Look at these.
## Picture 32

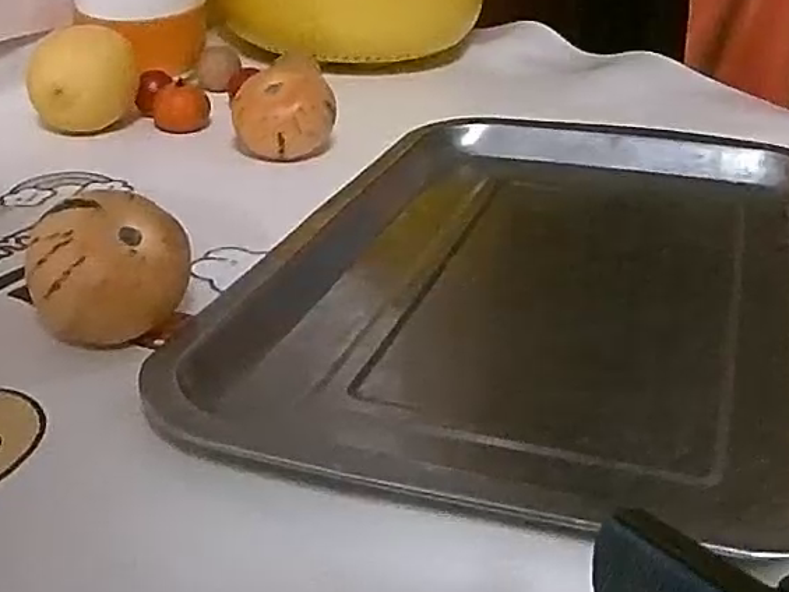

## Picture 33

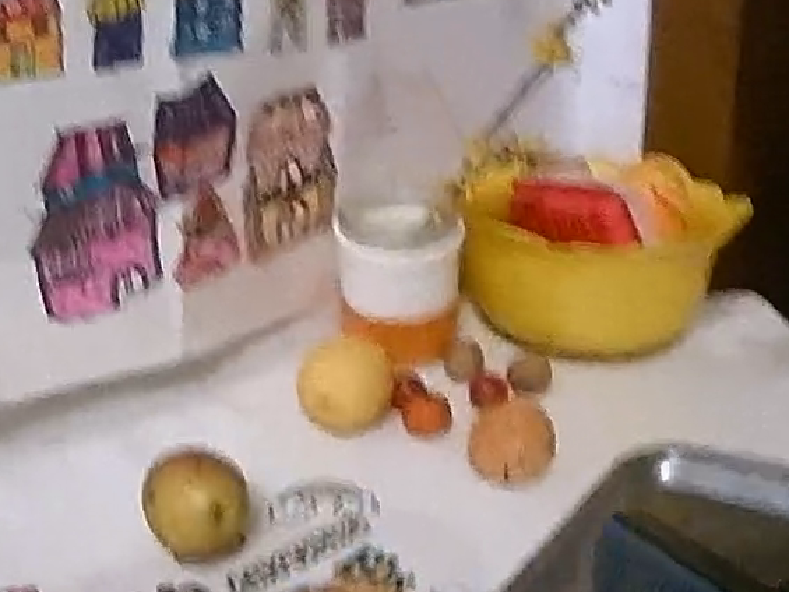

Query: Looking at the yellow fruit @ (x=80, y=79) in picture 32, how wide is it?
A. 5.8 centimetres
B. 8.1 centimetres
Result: A. 5.8 centimetres
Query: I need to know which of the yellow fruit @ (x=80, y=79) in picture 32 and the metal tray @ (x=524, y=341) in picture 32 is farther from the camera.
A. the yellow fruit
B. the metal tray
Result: A. the yellow fruit
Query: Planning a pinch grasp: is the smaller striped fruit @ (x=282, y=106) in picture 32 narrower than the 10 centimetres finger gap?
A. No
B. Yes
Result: B. Yes
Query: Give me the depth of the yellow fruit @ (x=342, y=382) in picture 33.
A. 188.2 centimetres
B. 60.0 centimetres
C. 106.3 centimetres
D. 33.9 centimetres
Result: B. 60.0 centimetres
